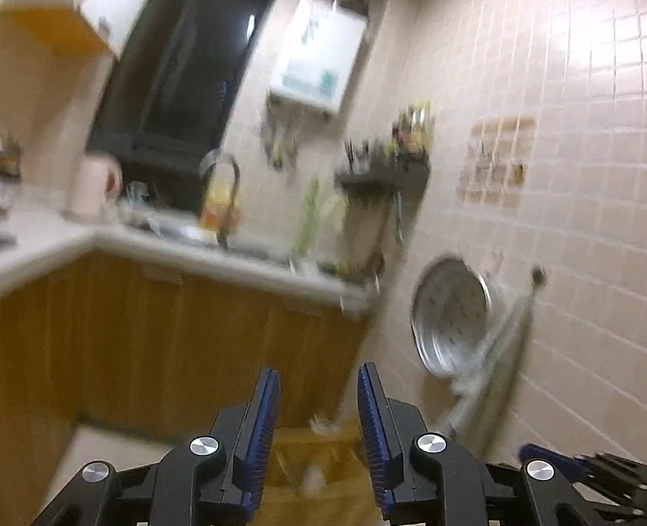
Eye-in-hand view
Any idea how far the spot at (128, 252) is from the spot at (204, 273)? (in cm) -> Close to 27.7 cm.
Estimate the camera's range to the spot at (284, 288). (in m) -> Close to 1.243 m.
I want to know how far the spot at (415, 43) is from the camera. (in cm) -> The depth is 152.1 cm.
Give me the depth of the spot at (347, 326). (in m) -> It's roughly 1.335 m from the lens.
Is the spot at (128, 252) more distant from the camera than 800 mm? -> Yes.
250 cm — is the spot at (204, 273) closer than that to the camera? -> Yes.
